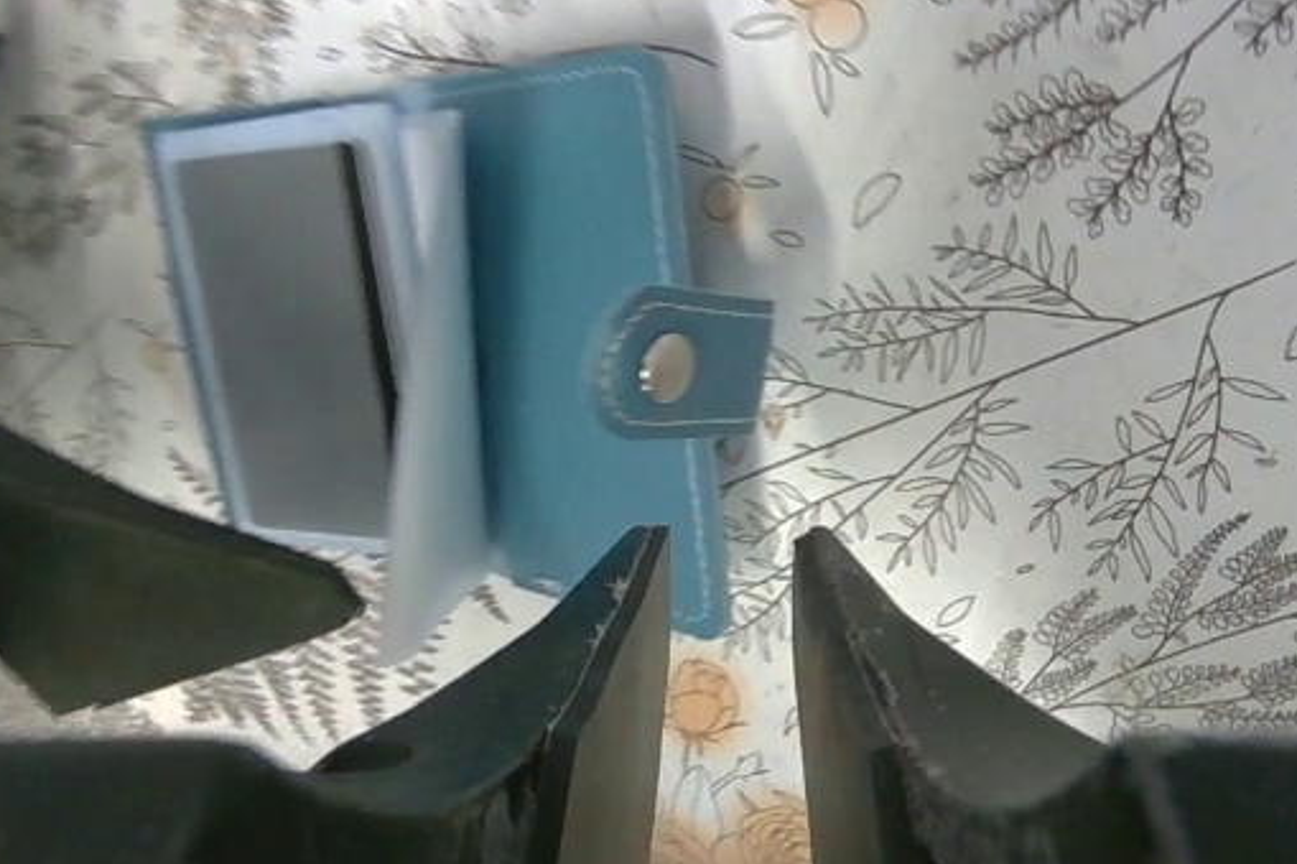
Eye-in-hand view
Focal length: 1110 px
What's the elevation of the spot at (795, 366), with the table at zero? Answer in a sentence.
The spot at (795, 366) is 0.0 centimeters above the table.

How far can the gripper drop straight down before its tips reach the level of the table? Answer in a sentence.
The fingertips are 5.9 centimeters off the table.

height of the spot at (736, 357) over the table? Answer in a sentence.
Measured up from the table, the spot at (736, 357) is at 3.0 centimeters.

